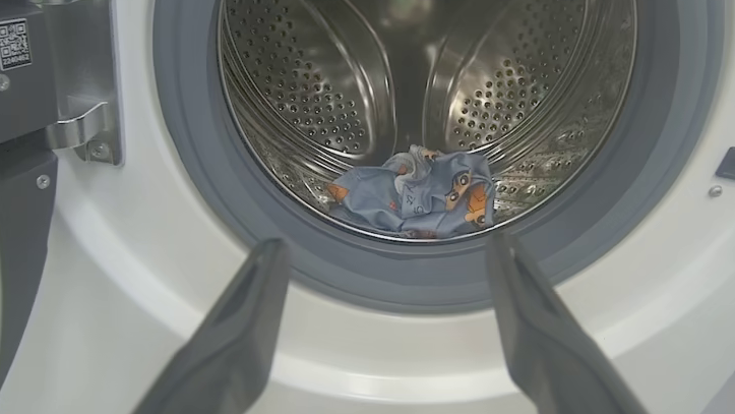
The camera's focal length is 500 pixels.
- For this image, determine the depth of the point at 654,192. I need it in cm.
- 30.5 cm.
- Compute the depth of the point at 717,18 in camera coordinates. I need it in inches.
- 9.7 in.
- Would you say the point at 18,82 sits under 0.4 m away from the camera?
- Yes.
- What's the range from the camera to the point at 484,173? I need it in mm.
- 408 mm.
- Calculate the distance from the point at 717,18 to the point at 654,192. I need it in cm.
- 11.1 cm.
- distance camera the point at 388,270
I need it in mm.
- 361 mm.
